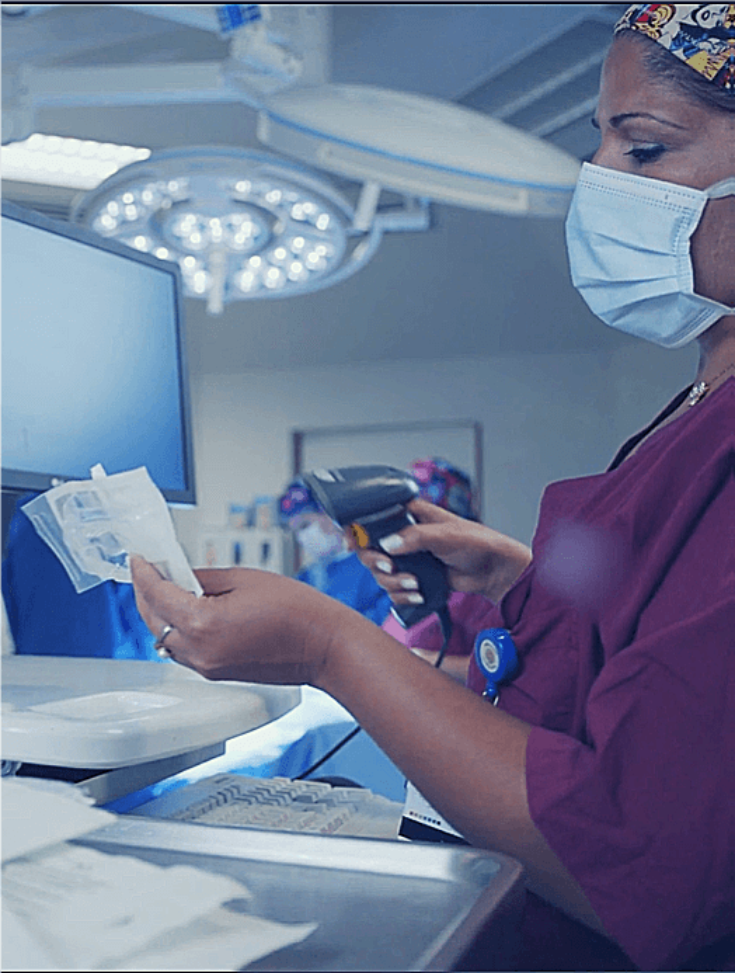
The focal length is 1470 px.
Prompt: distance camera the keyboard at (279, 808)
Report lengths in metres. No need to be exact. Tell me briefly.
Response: 1.6 m or so.

